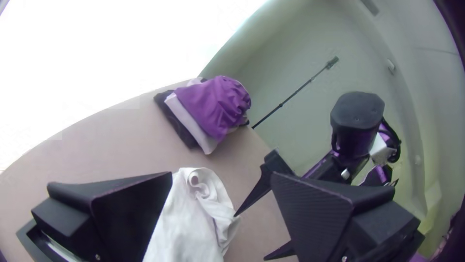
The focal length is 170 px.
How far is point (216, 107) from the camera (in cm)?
42.9
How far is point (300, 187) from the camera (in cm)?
6.9
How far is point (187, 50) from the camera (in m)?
0.655
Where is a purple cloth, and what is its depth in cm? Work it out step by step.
Position in the image: (215, 101)
Edges: (203, 82), (236, 126)
Size in the image = √((236 - 203)² + (126 - 82)²) = 55 px
Physical size ≈ 15.6 cm
Distance from the camera = focal length · physical size / size in the image = 170 · 15.6 / 55 = 48.2 cm
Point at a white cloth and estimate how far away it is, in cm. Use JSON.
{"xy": [196, 227], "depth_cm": 23.7}
